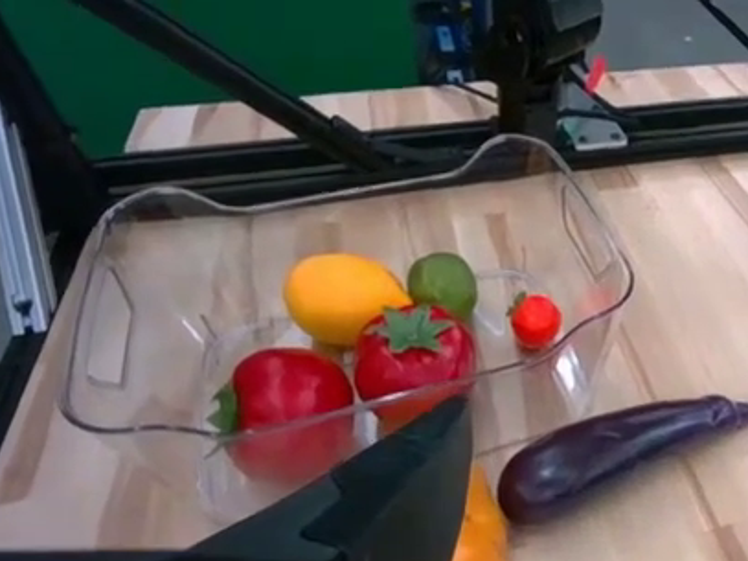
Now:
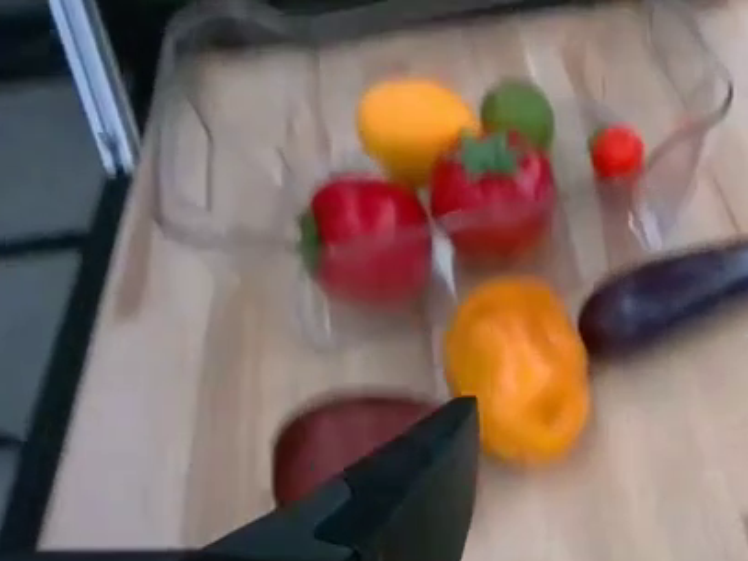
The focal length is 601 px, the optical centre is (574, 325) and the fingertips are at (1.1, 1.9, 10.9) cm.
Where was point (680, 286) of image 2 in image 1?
[598, 449]
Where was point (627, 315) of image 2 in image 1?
[546, 481]
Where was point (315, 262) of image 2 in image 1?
[231, 437]
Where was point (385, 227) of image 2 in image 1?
[306, 402]
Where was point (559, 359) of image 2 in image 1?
[478, 535]
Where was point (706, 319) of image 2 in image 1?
[623, 480]
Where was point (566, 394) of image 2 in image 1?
out of view
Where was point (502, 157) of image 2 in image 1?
[425, 330]
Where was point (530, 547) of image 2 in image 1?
out of view
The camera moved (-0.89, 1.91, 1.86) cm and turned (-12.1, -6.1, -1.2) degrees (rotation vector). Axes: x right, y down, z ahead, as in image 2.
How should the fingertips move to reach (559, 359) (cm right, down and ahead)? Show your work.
Match in image 1: (478, 535)
Lens distortion: small
With the camera's turn undone = (478, 535) rotated by (12.1, 6.1, 1.2) degrees = (543, 398)
Shift in y = 398 - 359 = 39 px
Pixels from centre = 398 - 325 = 73 px
Depth = (focal length * move down - pixels from centre * move ahead) / shift = (601 * 1.91 - 73 * 1.86) / 39 = (1147.91 - 135.78) / 39 = 1012.13 / 39 = 26.0 cm
Right of the camera = (x - centre x) * depth / focal length = (559 - 574) * 26.0 / 601 = -0.6 cm
Down from the camera = (y - centre y) * depth / focal length = (359 - 325) * 26.0 / 601 = 1.5 cm
Offset = (right, down, depth) - fingertips = (-0.6, 1.5, 26.0) - (1.1, 1.9, 10.9) = (-1.7, -0.4, 15.1) cm
Is that point where the fingertips would close? no
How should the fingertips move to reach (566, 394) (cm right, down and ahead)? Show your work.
Match in image 1: out of view, so can't triangulate
Depth ≈ 25.6 cm
Right of the camera = (x - centre x) * depth / focal length = (566 - 574) * 25.6 / 601 = -0.3 cm
Down from the camera = (y - centre y) * depth / focal length = (394 - 325) * 25.6 / 601 = 2.9 cm
Offset = (right, down, depth) - fingertips = (-0.3, 2.9, 25.6) - (1.1, 1.9, 10.9) = (-1.4, 1.0, 14.7) cm
Is that point where the fingertips would close? no
